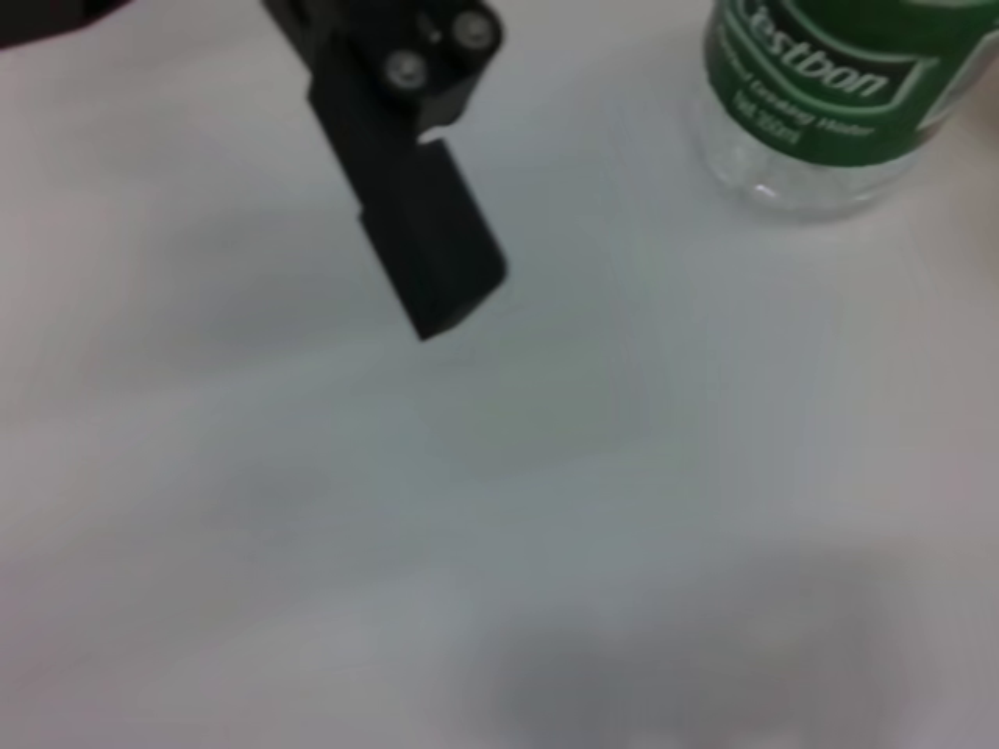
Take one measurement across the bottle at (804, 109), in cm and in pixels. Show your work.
Real span ≈ 5.8 cm
Opposite edges: (695, 109), (952, 109)
Apparent span = 952 − 695 = 257 px
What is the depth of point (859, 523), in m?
0.216
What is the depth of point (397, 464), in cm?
21.8
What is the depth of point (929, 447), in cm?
22.2
